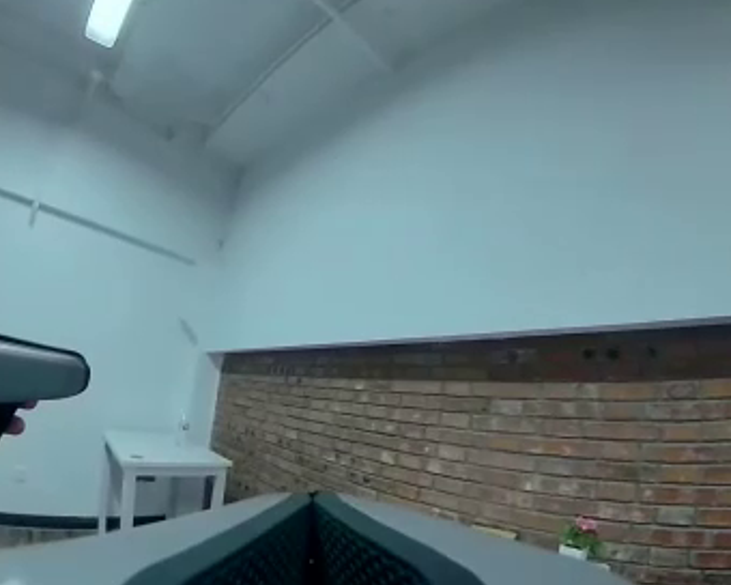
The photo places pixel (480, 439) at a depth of 104.6 cm.
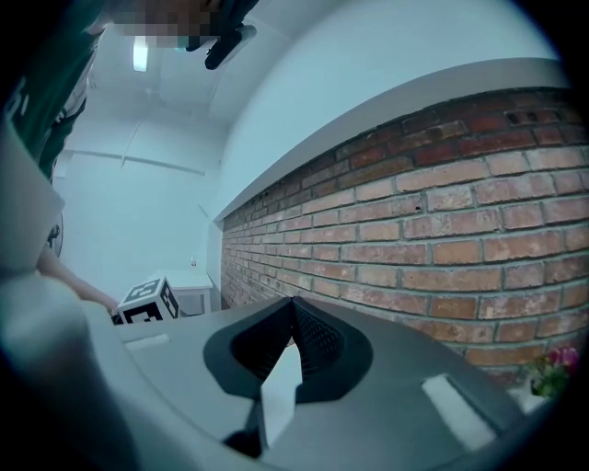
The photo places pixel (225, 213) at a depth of 136.3 cm.
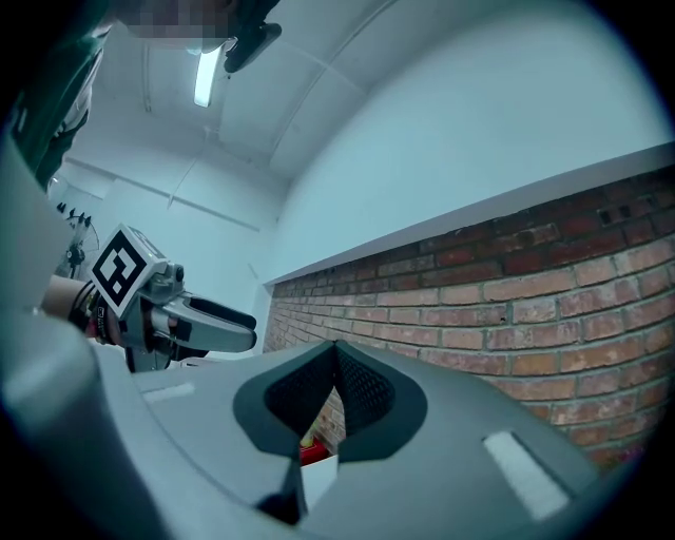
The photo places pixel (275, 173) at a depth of 225.0 cm.
